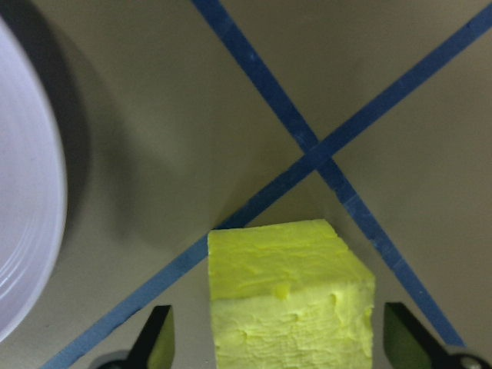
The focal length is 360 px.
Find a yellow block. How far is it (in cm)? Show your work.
Position in the image: (287, 304)
Edges: (210, 294), (374, 294)
Size in pixels = 374 - 210 = 164 px
Actual size ≈ 6.1 cm
Depth = focal length * actual size / size in pixels = 360 * 6.1 / 164 = 13.4 cm
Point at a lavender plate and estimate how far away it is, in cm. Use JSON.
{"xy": [26, 231], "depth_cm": 15.9}
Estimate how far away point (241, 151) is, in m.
0.17
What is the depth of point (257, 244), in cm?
16.2
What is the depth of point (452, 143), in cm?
18.8
